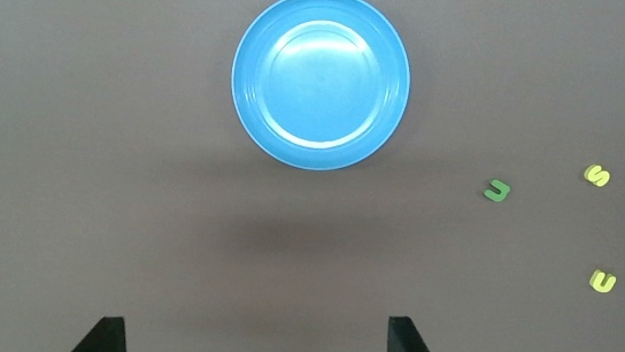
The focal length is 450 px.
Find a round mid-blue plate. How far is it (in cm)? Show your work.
Position in the image: (322, 73)
Edges: (232, 79), (409, 79)
Apparent size = 409 - 232 = 177 px
Real size ~ 19.6 cm
Distance = focal length * real size / apparent size = 450 * 19.6 / 177 = 49.8 cm
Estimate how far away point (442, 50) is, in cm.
50.2
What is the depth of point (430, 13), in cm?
49.5
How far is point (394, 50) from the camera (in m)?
0.485
